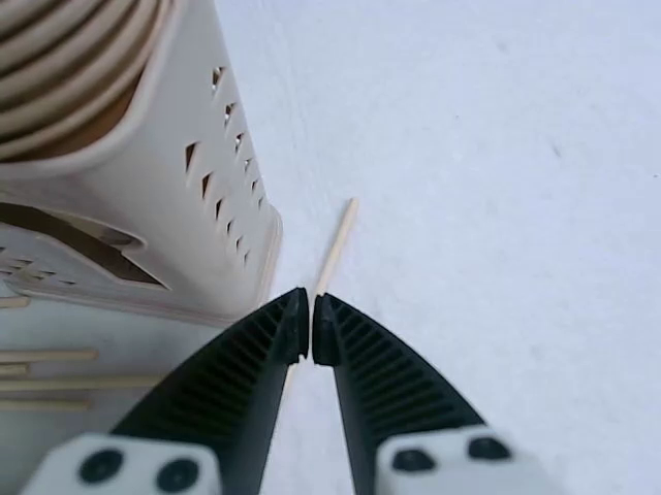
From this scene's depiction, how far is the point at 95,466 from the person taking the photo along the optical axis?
71 mm

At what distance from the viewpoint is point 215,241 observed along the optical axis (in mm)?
159

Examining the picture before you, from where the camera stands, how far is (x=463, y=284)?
244 mm

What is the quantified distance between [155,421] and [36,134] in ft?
0.192

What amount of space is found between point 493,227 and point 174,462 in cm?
21.6

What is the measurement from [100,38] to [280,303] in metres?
0.077

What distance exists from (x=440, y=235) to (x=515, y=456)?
0.186 metres

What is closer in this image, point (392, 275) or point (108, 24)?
point (108, 24)

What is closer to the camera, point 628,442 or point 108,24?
point 108,24

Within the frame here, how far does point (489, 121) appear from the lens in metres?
0.277

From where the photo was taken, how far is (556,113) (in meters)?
0.277

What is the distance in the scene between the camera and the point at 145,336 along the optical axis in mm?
239

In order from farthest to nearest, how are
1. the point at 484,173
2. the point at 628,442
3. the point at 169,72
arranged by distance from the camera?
1. the point at 484,173
2. the point at 628,442
3. the point at 169,72

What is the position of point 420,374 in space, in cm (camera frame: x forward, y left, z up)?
(10.0, -1.7, -2.7)

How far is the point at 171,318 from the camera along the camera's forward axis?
241mm

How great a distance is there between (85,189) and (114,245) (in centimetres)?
6.5

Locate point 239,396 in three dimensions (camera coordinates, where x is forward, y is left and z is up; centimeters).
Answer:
(9.4, 2.0, -3.0)

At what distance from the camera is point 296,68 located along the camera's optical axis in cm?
29.8

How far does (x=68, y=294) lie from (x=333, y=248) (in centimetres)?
13.7

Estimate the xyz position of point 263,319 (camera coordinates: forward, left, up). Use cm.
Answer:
(12.5, 2.0, -1.9)

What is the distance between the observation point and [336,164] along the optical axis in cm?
27.2

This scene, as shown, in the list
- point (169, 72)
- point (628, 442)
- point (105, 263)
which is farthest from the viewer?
point (628, 442)

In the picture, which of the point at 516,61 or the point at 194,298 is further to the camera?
the point at 516,61
